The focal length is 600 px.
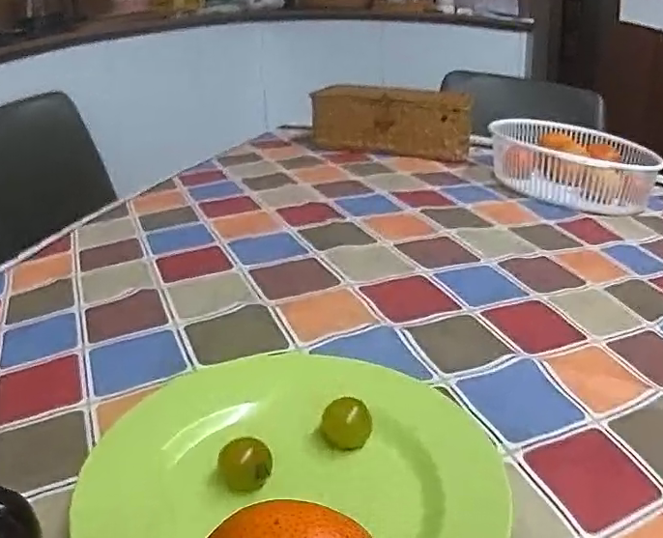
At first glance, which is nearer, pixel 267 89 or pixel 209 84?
pixel 209 84

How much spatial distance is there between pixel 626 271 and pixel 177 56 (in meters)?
1.39

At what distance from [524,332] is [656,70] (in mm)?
2071

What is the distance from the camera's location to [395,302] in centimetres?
48.7

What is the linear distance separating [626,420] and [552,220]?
390 millimetres

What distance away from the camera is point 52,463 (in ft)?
1.03

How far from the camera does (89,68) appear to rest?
1296mm

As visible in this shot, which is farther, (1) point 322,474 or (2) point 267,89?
(2) point 267,89

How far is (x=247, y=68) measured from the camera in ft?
6.35

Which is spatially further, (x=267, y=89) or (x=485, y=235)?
(x=267, y=89)

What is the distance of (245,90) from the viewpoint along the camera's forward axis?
1.95 m

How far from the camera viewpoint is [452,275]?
21.27 inches

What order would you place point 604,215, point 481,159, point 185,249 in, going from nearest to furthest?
point 185,249, point 604,215, point 481,159

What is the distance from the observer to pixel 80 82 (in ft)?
4.19

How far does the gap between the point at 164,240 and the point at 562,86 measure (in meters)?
0.98

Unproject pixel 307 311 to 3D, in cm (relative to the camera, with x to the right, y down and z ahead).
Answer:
(-1.9, 3.4, 47.2)

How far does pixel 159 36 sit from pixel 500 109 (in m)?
0.91

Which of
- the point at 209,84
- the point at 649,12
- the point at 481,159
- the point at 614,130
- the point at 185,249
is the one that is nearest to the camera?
the point at 185,249

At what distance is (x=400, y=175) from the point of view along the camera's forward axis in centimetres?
84.4

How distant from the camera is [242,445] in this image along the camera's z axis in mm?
287

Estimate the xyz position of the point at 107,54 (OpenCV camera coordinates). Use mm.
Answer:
(-528, -562, 1348)

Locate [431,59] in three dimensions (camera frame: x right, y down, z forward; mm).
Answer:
(327, -707, 1875)

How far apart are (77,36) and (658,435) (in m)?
1.38
